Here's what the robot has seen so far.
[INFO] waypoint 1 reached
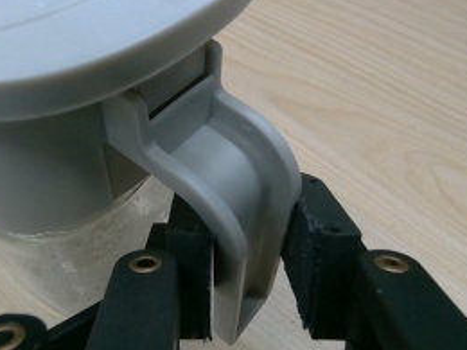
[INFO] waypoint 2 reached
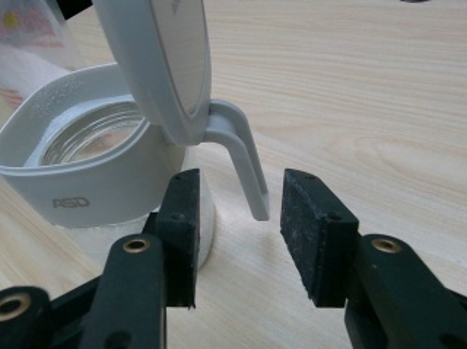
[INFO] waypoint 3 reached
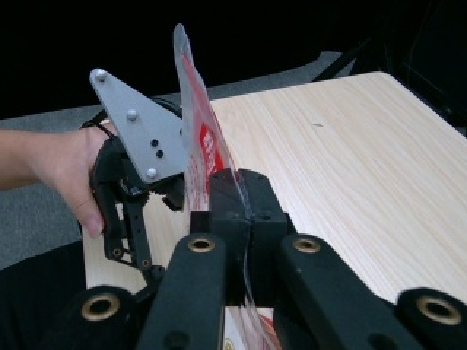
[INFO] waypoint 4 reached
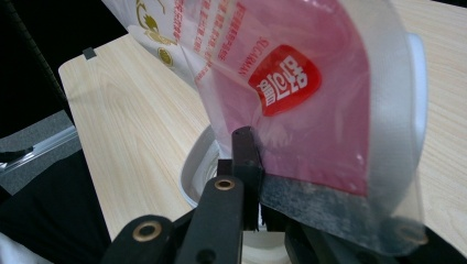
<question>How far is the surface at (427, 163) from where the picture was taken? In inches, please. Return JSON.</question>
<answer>{"value_in": 9.1}</answer>
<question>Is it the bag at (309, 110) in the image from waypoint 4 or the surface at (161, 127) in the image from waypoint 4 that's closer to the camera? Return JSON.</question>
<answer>{"value": "bag at (309, 110) in the image from waypoint 4"}</answer>
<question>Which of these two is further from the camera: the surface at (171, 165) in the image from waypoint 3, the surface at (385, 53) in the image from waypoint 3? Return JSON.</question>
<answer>{"value": "surface at (385, 53) in the image from waypoint 3"}</answer>
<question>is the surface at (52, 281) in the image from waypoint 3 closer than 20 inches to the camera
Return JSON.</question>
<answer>{"value": true}</answer>
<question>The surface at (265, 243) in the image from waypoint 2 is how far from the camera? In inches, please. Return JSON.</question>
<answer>{"value_in": 7.6}</answer>
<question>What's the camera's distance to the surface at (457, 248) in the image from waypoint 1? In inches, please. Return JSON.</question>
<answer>{"value_in": 6.8}</answer>
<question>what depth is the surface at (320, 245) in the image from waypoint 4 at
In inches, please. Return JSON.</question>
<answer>{"value_in": 2.4}</answer>
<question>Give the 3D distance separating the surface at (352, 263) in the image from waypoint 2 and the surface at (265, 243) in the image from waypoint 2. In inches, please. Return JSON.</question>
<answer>{"value_in": 4.8}</answer>
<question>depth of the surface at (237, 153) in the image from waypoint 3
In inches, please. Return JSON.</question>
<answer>{"value_in": 18.7}</answer>
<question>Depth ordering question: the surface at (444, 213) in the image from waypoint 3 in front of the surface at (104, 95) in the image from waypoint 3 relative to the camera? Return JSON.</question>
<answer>{"value": false}</answer>
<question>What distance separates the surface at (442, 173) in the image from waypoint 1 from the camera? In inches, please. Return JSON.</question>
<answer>{"value_in": 7.8}</answer>
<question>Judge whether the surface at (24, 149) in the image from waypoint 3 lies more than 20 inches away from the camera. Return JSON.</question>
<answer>{"value": false}</answer>
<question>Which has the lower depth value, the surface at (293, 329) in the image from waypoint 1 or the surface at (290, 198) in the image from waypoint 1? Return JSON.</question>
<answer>{"value": "surface at (290, 198) in the image from waypoint 1"}</answer>
